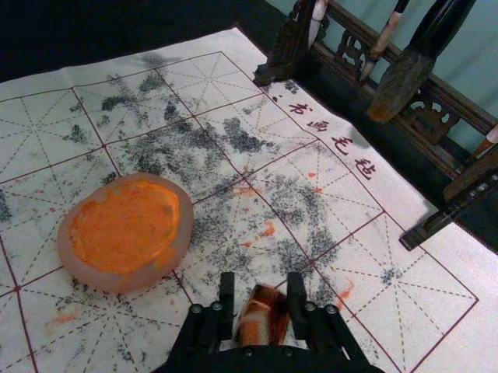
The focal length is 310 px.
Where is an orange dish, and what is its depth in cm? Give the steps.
Pixel: (125, 234)
Endpoints: (72, 275), (185, 192)
Span in the image = sqrt((185 - 72)^2 + (275 - 192)^2) = 140 px
Real span ≈ 10.2 cm
Distance from the camera = focal length * real span / span in the image = 310 * 10.2 / 140 = 22.6 cm
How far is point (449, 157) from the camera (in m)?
0.26
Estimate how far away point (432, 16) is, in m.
0.21
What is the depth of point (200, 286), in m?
0.23
